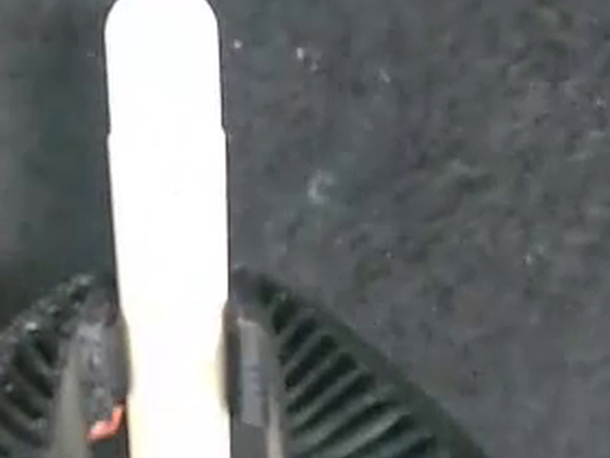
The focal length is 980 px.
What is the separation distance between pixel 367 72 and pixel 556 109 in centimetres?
2.8

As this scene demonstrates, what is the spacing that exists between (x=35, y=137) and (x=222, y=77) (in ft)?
0.089

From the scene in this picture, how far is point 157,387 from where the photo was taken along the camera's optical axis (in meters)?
0.130

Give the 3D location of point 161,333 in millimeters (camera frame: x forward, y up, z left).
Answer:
(127, -13, 19)

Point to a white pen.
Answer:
(161, 163)

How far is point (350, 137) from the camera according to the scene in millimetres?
140

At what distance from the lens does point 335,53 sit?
5.27 inches

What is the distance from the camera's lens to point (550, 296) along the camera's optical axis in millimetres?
156

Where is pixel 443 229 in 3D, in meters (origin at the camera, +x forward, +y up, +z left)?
(0.148, 0.000, -0.021)

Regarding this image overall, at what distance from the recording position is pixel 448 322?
6.14 inches

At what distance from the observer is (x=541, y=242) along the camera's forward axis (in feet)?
0.497

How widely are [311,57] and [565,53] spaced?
3.6 cm

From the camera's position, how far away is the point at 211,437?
0.446 ft

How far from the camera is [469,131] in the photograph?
142 mm

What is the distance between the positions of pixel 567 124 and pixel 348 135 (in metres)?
0.032
